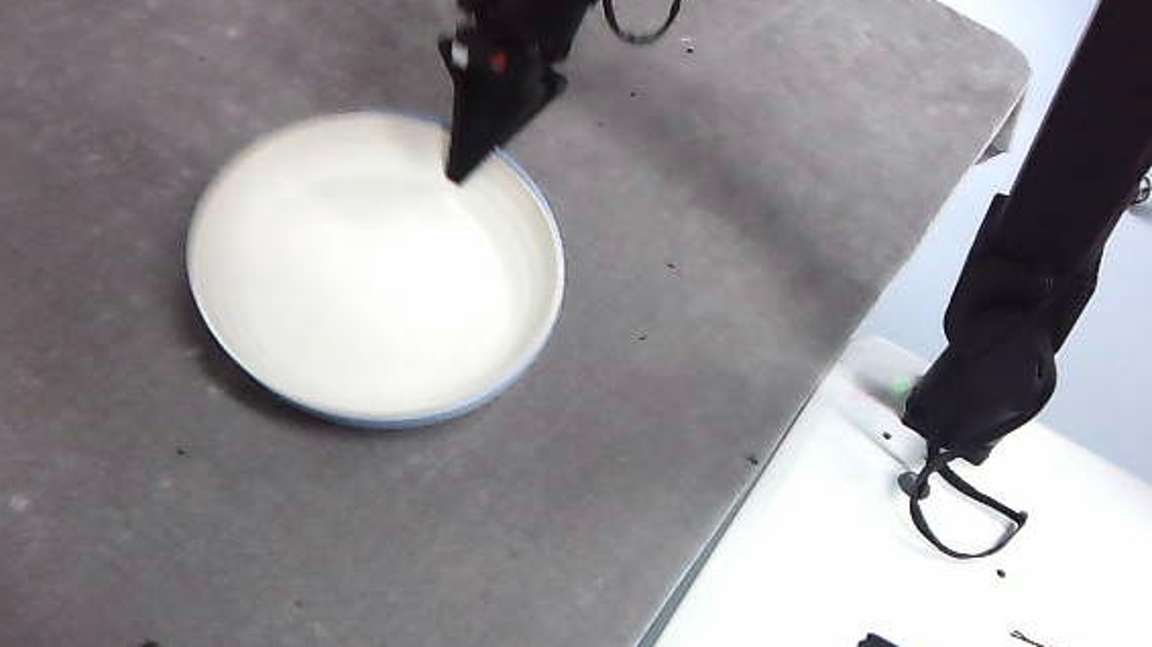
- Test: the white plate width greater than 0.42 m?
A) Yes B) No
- B) No
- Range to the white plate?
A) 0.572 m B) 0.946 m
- A) 0.572 m
